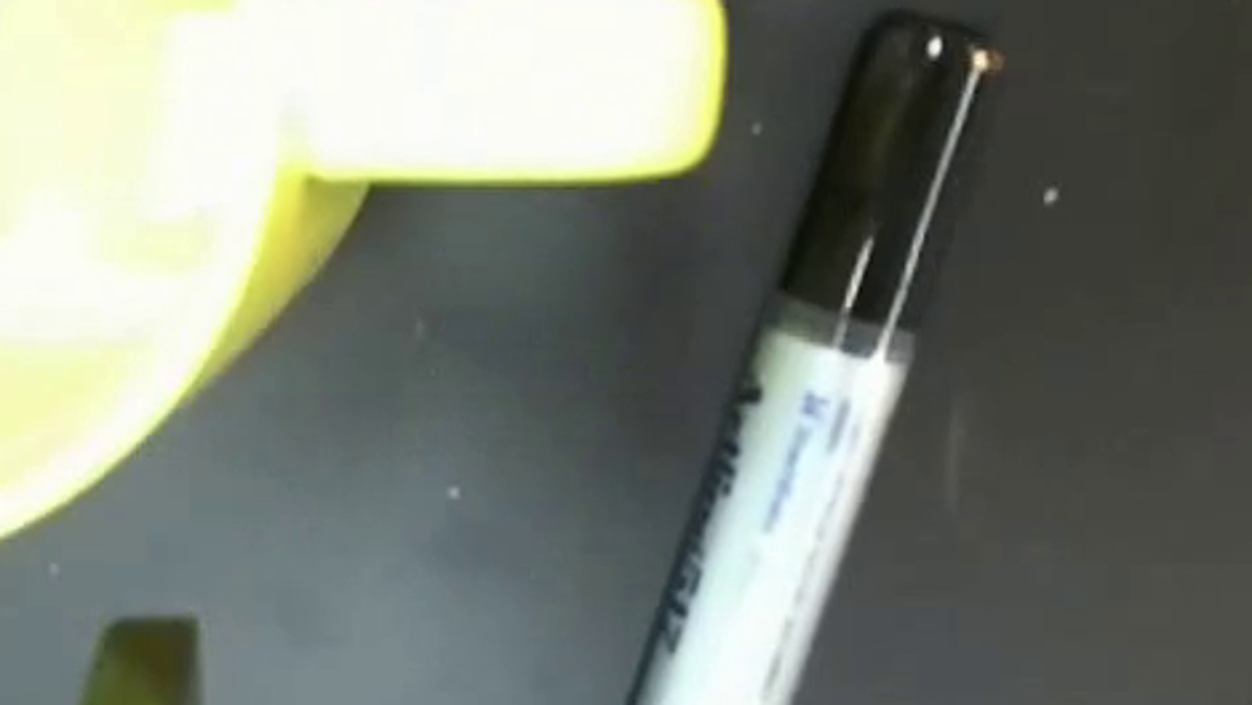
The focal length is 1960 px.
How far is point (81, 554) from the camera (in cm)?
26.6
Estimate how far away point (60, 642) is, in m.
0.27
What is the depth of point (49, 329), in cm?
24.4
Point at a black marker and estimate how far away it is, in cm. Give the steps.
Position in the image: (775, 519)
Edge pixels: (705, 486), (849, 536)
Apparent span = sqrt((849 - 705)^2 + (536 - 486)^2) = 152 px
Physical span ≈ 1.8 cm
Distance from the camera = focal length * physical span / apparent span = 1960 * 1.8 / 152 = 23.2 cm
